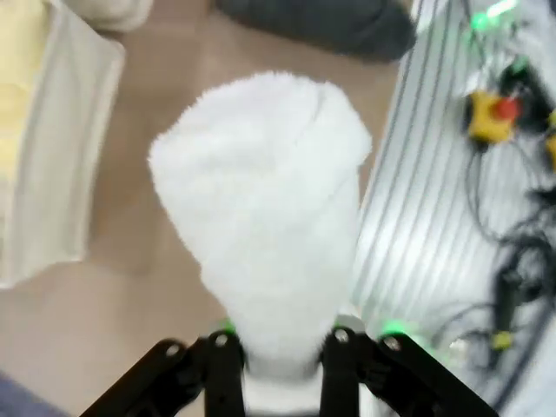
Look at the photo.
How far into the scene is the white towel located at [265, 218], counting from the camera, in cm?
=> 9cm.
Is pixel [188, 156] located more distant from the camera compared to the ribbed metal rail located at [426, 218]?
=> No.
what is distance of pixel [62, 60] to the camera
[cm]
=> 21cm.
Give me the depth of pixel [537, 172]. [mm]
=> 483mm.
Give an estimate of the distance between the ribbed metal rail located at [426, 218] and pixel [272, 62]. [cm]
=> 35cm.
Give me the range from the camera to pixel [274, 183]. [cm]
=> 9cm.
